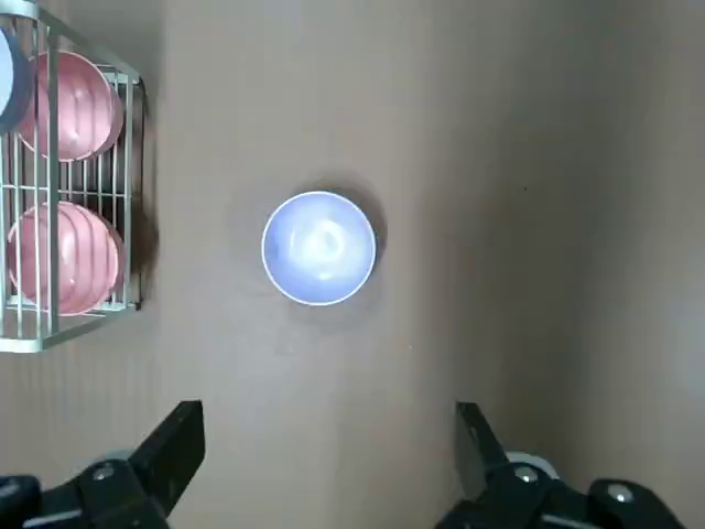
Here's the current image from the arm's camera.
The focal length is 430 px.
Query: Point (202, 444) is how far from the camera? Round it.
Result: 14 centimetres
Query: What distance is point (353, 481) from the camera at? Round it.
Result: 59 centimetres
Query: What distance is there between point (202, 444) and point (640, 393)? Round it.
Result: 62 centimetres
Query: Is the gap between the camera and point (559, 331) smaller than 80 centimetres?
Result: yes
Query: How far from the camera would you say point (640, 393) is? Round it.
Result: 57 centimetres
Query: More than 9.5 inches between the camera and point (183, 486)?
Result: no
